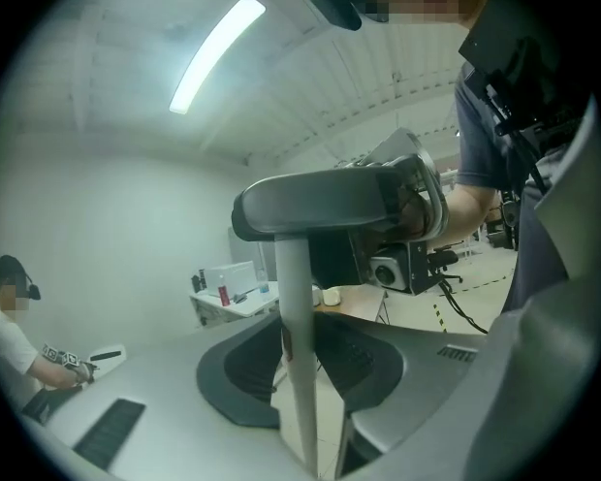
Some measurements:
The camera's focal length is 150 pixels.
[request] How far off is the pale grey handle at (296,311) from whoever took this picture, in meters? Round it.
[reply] approx. 0.10 m
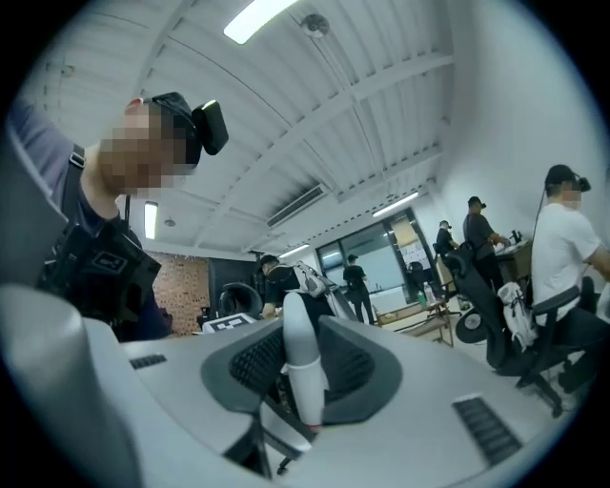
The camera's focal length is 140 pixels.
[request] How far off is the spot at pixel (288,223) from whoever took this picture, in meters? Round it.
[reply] approx. 3.23 m
